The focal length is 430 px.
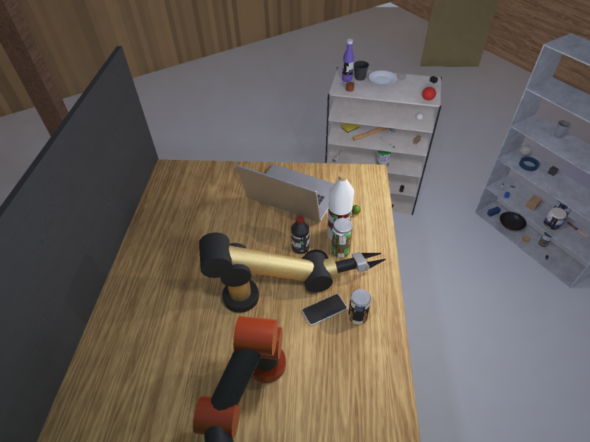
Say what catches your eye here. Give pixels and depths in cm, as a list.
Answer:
- bottle (339, 201): 153.5 cm
- phone (324, 309): 148.8 cm
- laptop (287, 191): 167.1 cm
- can (359, 306): 137.0 cm

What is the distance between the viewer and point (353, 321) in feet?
4.748

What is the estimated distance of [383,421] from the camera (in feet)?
4.092

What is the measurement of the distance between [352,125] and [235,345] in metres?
1.944

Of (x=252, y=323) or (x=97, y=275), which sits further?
(x=97, y=275)

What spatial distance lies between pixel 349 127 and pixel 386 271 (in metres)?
1.348

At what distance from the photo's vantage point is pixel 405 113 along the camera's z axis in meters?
2.554

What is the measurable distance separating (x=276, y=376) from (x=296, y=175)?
0.930m

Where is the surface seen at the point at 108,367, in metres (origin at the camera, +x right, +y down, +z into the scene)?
(-0.590, 0.463, 1.374)

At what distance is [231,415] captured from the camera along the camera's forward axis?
106.8 cm

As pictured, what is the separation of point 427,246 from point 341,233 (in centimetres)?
137.5

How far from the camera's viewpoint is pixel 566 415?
203.9 cm

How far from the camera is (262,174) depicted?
1.654m

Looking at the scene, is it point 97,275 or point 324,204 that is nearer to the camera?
point 97,275

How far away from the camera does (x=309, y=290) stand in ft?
4.888

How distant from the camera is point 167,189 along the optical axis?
75.77 inches

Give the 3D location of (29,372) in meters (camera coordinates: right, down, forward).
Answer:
(-0.727, 0.416, 1.191)

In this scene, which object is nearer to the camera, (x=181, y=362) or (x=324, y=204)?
(x=181, y=362)
